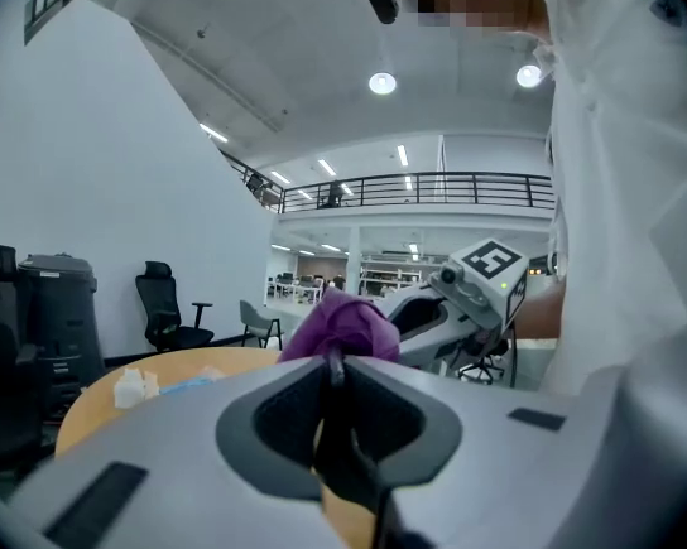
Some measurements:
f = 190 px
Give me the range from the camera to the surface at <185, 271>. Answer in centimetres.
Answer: about 178.8 centimetres
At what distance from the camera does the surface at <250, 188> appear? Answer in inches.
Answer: about 167.4 inches
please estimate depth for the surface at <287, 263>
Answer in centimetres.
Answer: about 720.9 centimetres
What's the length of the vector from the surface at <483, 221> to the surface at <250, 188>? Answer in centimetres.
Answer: about 539.9 centimetres
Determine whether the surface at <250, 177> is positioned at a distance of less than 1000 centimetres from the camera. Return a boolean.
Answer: true
